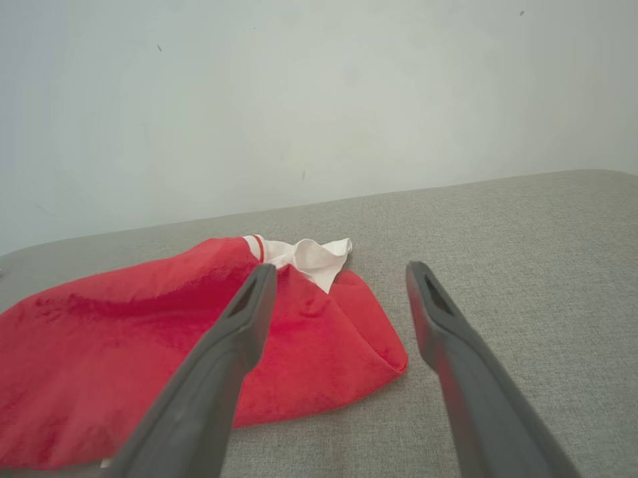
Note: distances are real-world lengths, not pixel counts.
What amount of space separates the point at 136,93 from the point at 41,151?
0.253 metres

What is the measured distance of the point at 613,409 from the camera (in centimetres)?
14.4

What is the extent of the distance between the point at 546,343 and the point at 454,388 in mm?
167

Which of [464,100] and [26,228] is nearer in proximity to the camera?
[464,100]

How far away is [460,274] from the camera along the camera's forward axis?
255mm

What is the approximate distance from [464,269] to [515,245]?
0.192ft

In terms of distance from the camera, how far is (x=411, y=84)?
53.1 centimetres

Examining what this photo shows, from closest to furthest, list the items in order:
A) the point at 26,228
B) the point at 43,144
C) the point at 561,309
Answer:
the point at 561,309 → the point at 43,144 → the point at 26,228

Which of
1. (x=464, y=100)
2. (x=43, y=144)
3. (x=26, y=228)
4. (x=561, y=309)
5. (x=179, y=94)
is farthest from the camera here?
(x=26, y=228)

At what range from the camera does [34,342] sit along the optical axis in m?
0.237

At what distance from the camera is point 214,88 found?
1.918ft

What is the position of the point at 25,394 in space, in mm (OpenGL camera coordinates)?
(-191, -101, -213)

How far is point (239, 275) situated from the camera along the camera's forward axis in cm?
21.0

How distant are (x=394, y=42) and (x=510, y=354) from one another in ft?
1.639

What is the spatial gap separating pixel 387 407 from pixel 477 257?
157 millimetres

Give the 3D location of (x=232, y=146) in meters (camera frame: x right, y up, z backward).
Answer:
(-0.157, 0.169, -0.623)

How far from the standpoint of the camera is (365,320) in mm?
207

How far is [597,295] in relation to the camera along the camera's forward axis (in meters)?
0.206

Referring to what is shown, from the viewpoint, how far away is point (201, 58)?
1.863ft

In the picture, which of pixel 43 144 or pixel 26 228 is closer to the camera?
pixel 43 144

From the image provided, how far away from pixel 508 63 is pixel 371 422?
56.6cm

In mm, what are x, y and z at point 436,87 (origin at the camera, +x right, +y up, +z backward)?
(192, 247, -527)

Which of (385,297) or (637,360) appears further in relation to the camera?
(385,297)
